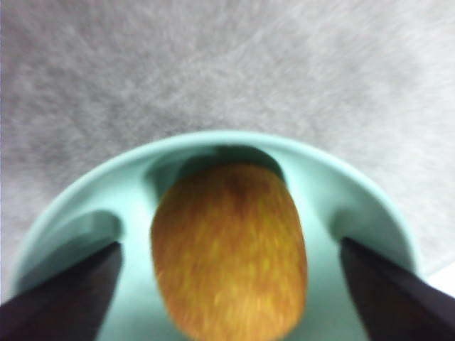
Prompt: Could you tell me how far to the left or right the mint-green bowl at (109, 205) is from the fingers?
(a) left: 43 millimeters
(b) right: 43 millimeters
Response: (a) left: 43 millimeters

